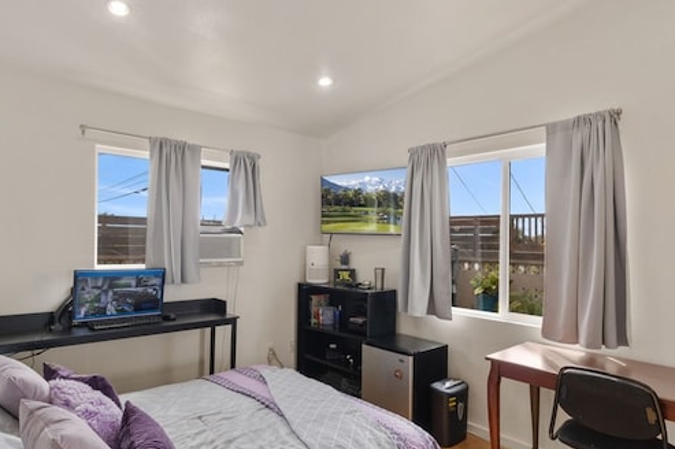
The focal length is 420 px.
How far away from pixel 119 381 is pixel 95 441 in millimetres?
2197

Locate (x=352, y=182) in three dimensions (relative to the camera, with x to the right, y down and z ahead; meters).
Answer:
(0.13, -0.40, 4.10)

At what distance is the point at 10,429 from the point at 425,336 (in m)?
2.87

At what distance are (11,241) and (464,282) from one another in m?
3.28

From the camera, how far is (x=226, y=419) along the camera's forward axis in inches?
75.3

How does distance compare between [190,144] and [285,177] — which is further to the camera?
[285,177]

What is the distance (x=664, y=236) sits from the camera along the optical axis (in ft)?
8.11

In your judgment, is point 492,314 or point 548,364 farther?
point 492,314

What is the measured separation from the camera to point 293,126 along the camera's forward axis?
4111mm

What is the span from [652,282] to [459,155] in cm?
149

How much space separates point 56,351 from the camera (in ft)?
8.88

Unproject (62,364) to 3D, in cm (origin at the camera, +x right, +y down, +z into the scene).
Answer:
(-190, 97, 273)

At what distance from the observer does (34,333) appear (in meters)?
2.53

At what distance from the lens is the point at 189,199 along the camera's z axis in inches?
131

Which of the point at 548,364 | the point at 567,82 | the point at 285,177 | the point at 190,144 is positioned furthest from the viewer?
the point at 285,177

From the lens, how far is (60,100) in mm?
2818

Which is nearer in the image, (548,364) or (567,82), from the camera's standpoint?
(548,364)

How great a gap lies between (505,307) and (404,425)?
1574mm

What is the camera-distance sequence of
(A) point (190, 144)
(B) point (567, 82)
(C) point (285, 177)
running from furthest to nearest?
(C) point (285, 177), (A) point (190, 144), (B) point (567, 82)

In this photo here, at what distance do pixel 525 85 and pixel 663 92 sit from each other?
2.58 feet

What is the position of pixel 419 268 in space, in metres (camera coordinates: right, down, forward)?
(0.65, 0.36, 3.40)

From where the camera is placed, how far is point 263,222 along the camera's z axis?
3.79 meters

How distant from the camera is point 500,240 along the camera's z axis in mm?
3241
